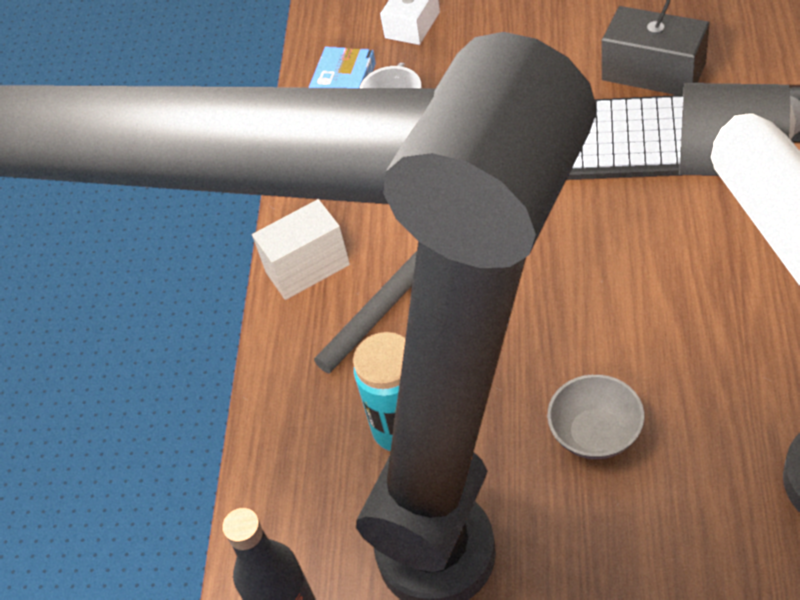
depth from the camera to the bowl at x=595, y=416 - 1.29 m
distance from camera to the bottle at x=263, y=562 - 1.04 m
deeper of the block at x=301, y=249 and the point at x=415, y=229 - The block at x=301, y=249
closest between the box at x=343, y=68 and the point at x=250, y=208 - The box at x=343, y=68
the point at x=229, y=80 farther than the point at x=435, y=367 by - 1.93 m
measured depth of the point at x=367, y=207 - 1.52 m
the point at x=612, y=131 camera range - 1.52 m
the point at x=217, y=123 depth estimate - 0.77 m
